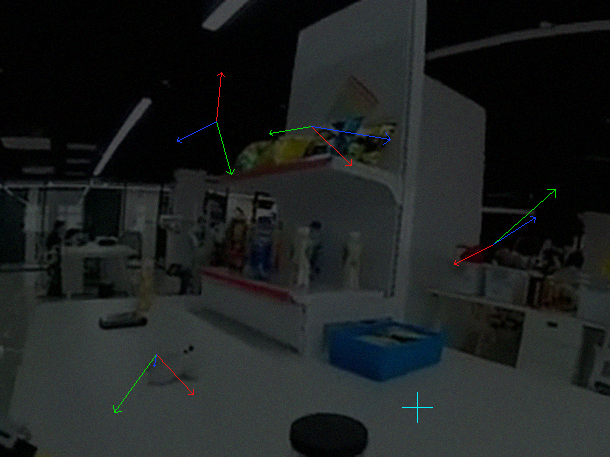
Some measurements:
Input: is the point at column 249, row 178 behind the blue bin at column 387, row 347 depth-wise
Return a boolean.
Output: true
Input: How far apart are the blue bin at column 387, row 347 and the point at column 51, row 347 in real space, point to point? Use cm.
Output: 89 centimetres
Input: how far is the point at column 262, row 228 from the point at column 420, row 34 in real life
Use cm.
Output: 89 centimetres
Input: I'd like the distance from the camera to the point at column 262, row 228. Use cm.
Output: 128 centimetres
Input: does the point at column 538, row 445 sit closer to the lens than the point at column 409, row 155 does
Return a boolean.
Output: true
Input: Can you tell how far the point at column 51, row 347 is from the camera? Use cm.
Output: 88 centimetres
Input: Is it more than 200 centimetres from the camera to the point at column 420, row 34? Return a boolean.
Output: false
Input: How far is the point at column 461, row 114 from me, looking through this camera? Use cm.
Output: 331 centimetres
